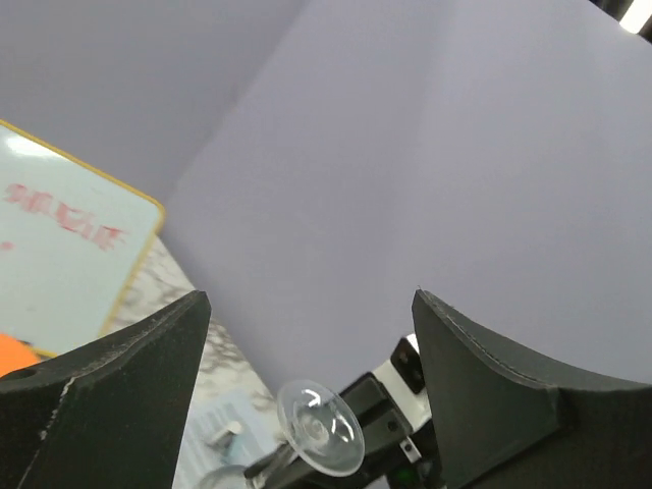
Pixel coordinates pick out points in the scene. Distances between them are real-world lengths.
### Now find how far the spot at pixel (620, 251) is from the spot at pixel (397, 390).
I get 526 mm.

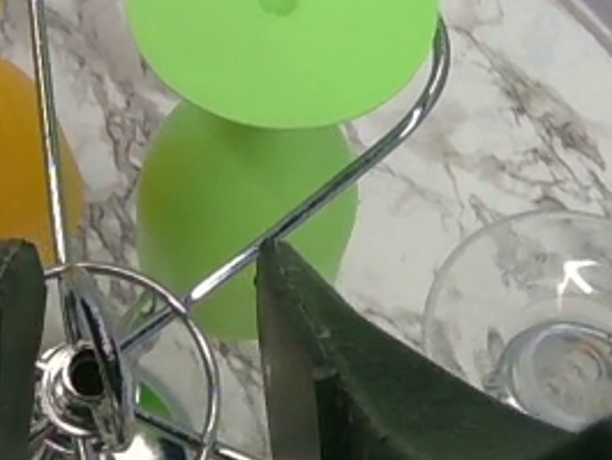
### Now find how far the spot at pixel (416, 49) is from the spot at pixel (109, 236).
I get 348 mm.

